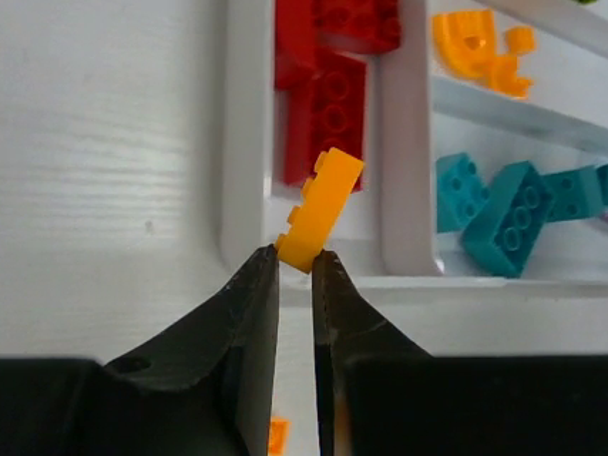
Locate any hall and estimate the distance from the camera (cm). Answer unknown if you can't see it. unknown
